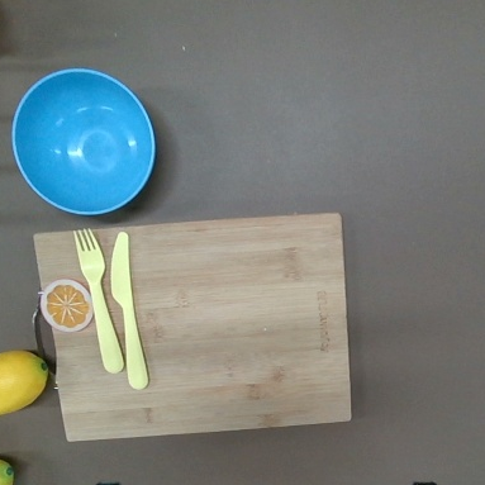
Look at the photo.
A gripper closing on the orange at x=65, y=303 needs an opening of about 2.2 inches.
